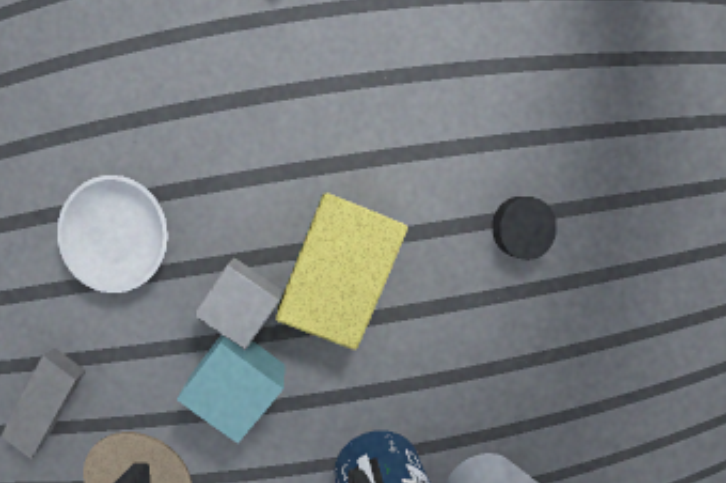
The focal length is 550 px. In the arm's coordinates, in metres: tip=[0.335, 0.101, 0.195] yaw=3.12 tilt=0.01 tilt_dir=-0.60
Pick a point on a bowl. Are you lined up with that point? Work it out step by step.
Bowl: pixel (112, 234)
Where the gripper would land: (278, 295)
Error right in the image ≈ -0.119 m
Error up in the image ≈ 0.042 m
Image right, in the arm's axes = (cos(yaw), sin(yaw)) = (cos(3.12), sin(3.12)) = (-1.000, 0.022)
Image up, in the arm's axes = (-sin(yaw), cos(yaw)) = (-0.022, -1.000)
Move = error right × image right + error up × image up = -0.119 × (-1.000, 0.022) + 0.042 × (-0.022, -1.000) = (0.118, -0.045) m
Goal = tip + move = (0.335, 0.101) + (0.118, -0.045) = (0.453, 0.056) m
Distance to move = √(0.118² + (-0.045)²) = 0.126 m
Lined up (within 0.02 m)? 0.126 ≥ 0.02, so no
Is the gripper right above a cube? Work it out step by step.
Cube: pixel (238, 304)
Where the gripper would land: (278, 295)
Error right in the image ≈ -0.024 m
Error up in the image ≈ 0.001 m
Image right, in the arm's axes = (cos(yaw), sin(yaw)) = (cos(3.12), sin(3.12)) = (-1.000, 0.022)
Image up, in the arm's axes = (-sin(yaw), cos(yaw)) = (-0.022, -1.000)
Move = error right × image right + error up × image up = -0.024 × (-1.000, 0.022) + 0.001 × (-0.022, -1.000) = (0.024, -0.002) m
Goal = tip + move = (0.335, 0.101) + (0.024, -0.002) = (0.359, 0.099) m
Distance to move = √(0.024² + (-0.002)²) = 0.024 m
Lined up (within 0.02 m)? 0.024 ≥ 0.02, so no
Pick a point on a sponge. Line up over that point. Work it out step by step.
Sponge: pixel (340, 272)
Where the gripper would land: (278, 295)
Error right in the image ≈ 0.041 m
Error up in the image ≈ 0.022 m
Image right, in the arm's axes = (cos(yaw), sin(yaw)) = (cos(3.12), sin(3.12)) = (-1.000, 0.022)
Image up, in the arm's axes = (-sin(yaw), cos(yaw)) = (-0.022, -1.000)
Move = error right × image right + error up × image up = 0.041 × (-1.000, 0.022) + 0.022 × (-0.022, -1.000) = (-0.041, -0.021) m
Goal = tip + move = (0.335, 0.101) + (-0.041, -0.021) = (0.294, 0.080) m
Distance to move = √((-0.041)² + (-0.021)²) = 0.046 m
Already lined up (within 0.02 m)? 0.046 ≥ 0.02, so no
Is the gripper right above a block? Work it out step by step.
Block: pixel (233, 385)
Where the gripper would land: (278, 295)
Error right in the image ≈ -0.027 m
Error up in the image ≈ -0.051 m
Image right, in the arm's axes = (cos(yaw), sin(yaw)) = (cos(3.12), sin(3.12)) = (-1.000, 0.022)
Image up, in the arm's axes = (-sin(yaw), cos(yaw)) = (-0.022, -1.000)
Move = error right × image right + error up × image up = -0.027 × (-1.000, 0.022) + (-0.051) × (-0.022, -1.000) = (0.028, 0.050) m
Goal = tip + move = (0.335, 0.101) + (0.028, 0.050) = (0.363, 0.151) m
Distance to move = √(0.028² + 0.050²) = 0.057 m
Lined up (within 0.02 m)? 0.057 ≥ 0.02, so no
